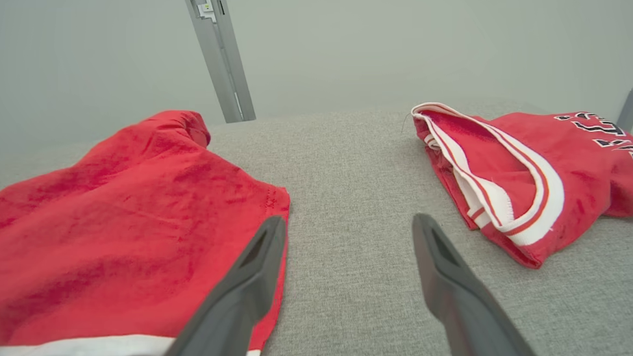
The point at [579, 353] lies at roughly 0.150 meters from the camera.
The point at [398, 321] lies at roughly 0.175 meters from the camera.
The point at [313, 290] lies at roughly 0.197 meters from the camera.
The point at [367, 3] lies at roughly 0.594 meters from the camera.
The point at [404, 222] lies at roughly 0.234 meters from the camera.
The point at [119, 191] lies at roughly 0.205 meters from the camera.
